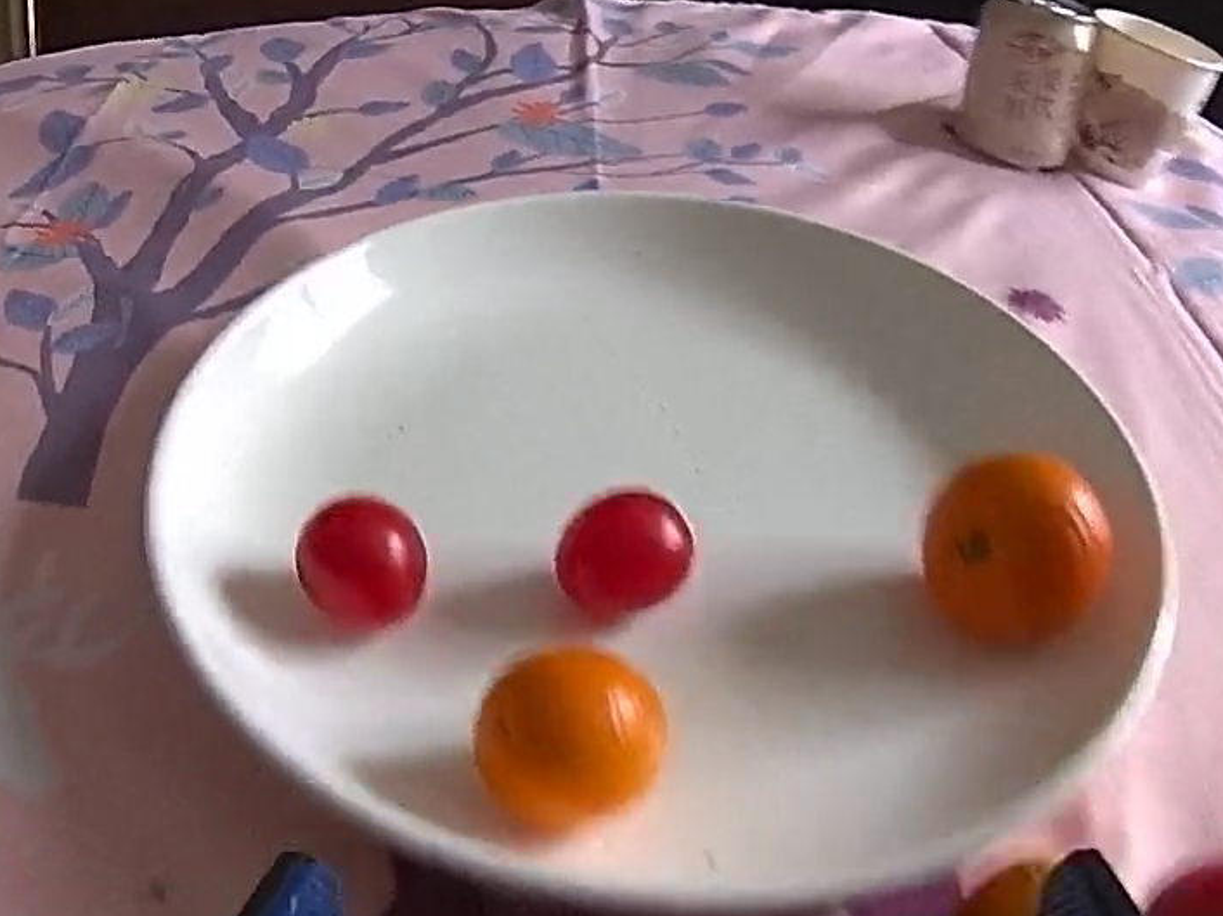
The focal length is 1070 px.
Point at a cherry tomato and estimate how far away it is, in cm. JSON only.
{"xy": [361, 551], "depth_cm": 22.7}
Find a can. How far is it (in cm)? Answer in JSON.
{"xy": [1026, 82], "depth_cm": 48.0}
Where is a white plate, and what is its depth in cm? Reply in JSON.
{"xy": [506, 362], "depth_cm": 31.9}
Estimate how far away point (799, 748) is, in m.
0.235
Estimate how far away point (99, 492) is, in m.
0.272
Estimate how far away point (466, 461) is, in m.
0.290
